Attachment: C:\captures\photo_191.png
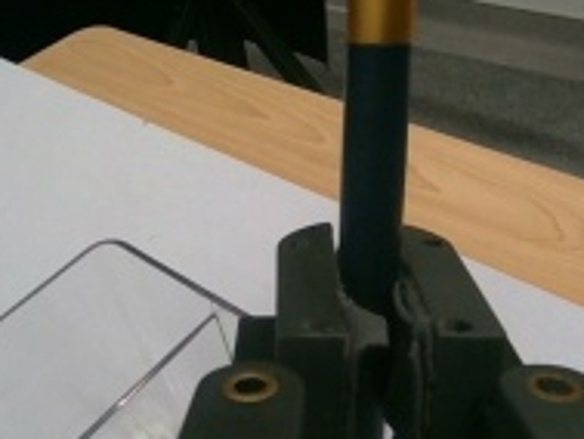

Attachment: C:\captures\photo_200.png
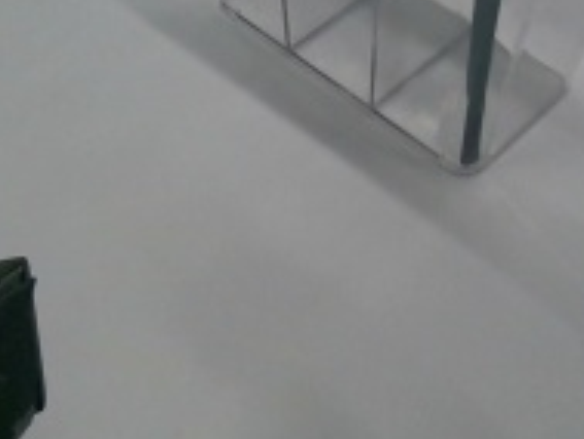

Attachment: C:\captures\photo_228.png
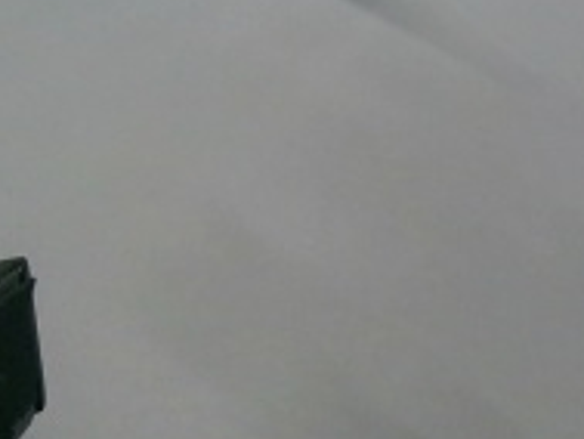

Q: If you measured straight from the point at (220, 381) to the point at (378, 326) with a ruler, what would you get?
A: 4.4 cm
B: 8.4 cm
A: A
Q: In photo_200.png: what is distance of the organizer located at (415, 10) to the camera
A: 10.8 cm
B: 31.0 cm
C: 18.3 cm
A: C
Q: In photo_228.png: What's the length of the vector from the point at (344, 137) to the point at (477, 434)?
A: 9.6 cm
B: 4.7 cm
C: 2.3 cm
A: A
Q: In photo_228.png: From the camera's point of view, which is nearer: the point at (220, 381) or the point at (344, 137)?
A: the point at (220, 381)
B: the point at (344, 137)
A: A
